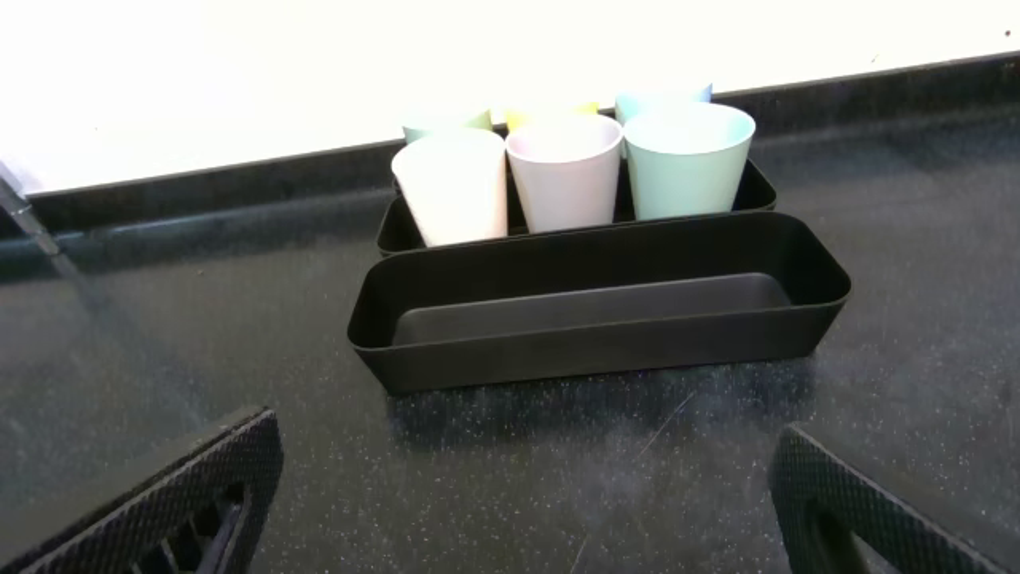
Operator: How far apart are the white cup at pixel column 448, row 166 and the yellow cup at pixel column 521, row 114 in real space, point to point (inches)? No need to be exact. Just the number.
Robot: 3
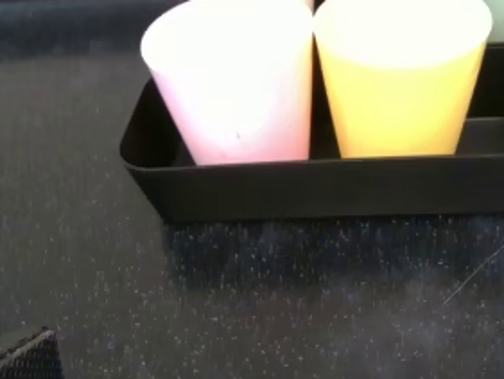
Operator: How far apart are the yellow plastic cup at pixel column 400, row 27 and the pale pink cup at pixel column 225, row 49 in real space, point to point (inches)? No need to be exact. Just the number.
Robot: 3
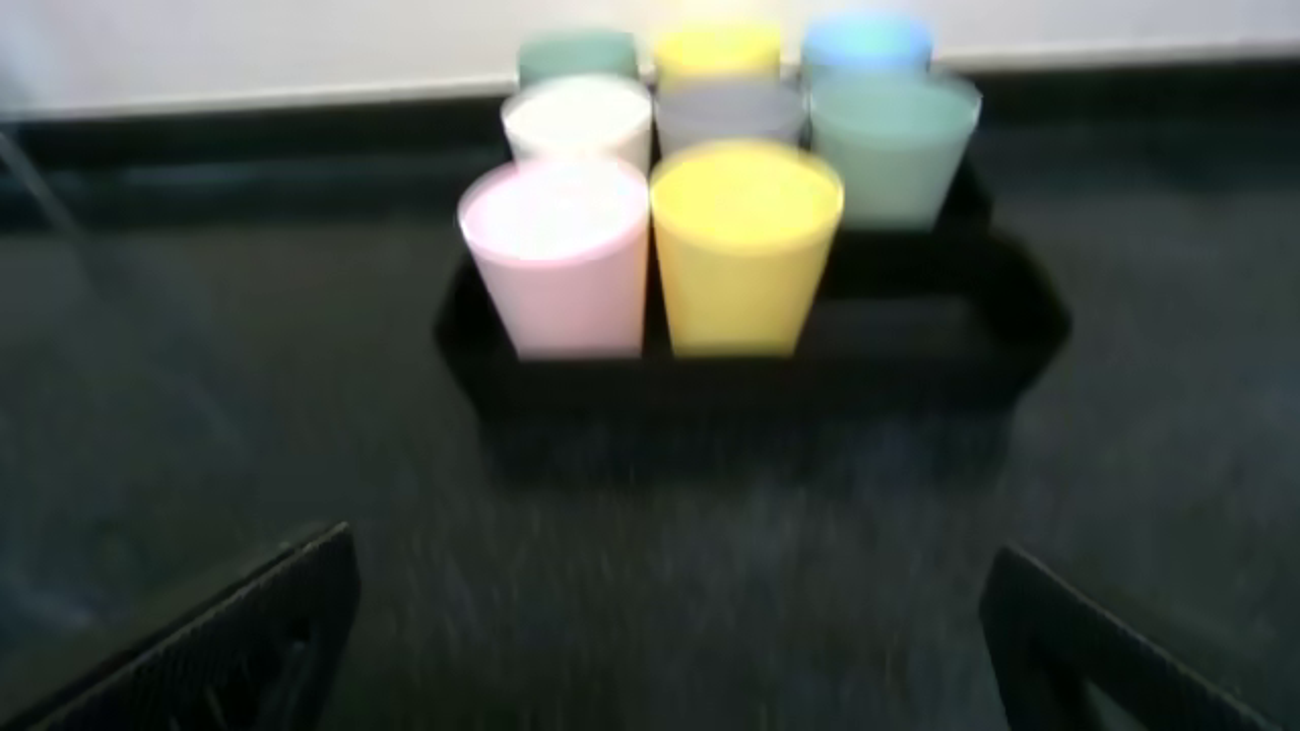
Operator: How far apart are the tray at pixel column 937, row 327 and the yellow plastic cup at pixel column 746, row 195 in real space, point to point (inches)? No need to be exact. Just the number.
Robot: 5
